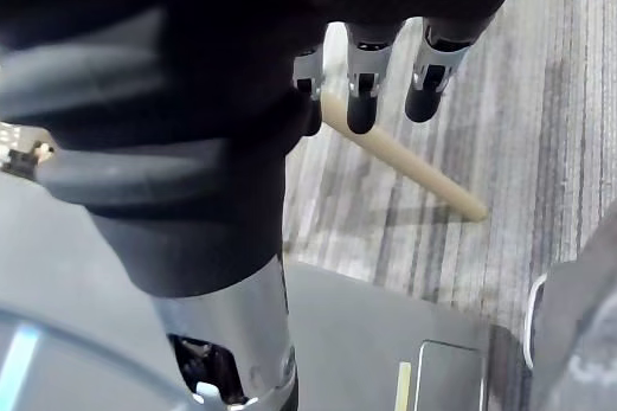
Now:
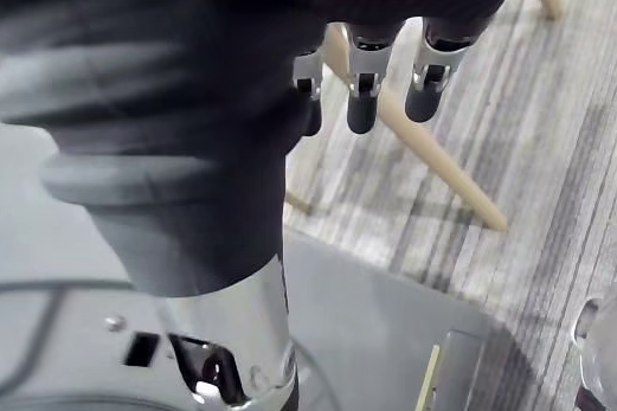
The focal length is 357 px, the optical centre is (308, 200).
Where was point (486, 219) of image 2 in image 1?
[464, 212]
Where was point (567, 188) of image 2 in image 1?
[545, 156]
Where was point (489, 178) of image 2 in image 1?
[459, 167]
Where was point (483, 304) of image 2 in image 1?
[480, 311]
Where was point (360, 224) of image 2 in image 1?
[338, 250]
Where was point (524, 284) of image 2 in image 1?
[521, 277]
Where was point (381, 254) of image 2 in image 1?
[363, 275]
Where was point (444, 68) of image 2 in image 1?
on the gripper
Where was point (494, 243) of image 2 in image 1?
[478, 236]
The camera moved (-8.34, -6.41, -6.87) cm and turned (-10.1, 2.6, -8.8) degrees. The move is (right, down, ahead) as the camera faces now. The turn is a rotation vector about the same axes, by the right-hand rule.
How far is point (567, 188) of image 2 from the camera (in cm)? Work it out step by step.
Same point in image 1: (545, 156)
Lens distortion: small
Without the rotation = (545, 156) rotated by (10.1, -2.6, 8.8) degrees = (537, 129)
Disparity in y = 129 − 188 = -59 px
Pixels from centre = 129 − 200 = -71 px
Depth = (focal length × move down − pixels from centre × move ahead) ÷ disparity = (357 × (-6.41) − (-71) × (-6.87)) ÷ (-59) = (-2288.37 − 487.77) ÷ (-59) = -2776.14 ÷ (-59) = 47.1 cm
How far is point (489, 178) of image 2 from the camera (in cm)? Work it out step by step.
Same point in image 1: (459, 167)
Lens distortion: small
Without the rotation = (459, 167) rotated by (10.1, -2.6, 8.8) degrees = (452, 126)
Disparity in y = 126 − 178 = -52 px
Pixels from centre = 126 − 200 = -74 px
Depth = (focal length × move down − pixels from centre × move ahead) ÷ disparity = (357 × (-6.41) − (-74) × (-6.87)) ÷ (-52) = (-2288.37 − 508.38) ÷ (-52) = -2796.75 ÷ (-52) = 53.8 cm
